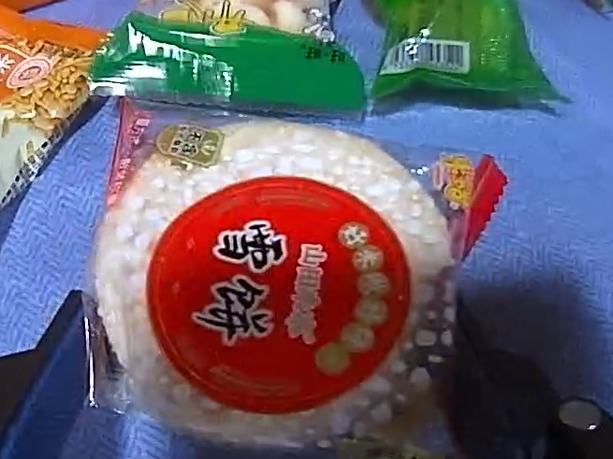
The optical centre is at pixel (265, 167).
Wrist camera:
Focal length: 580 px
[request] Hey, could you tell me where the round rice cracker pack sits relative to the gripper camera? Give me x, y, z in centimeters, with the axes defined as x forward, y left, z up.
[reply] (10.6, -0.3, -2.5)
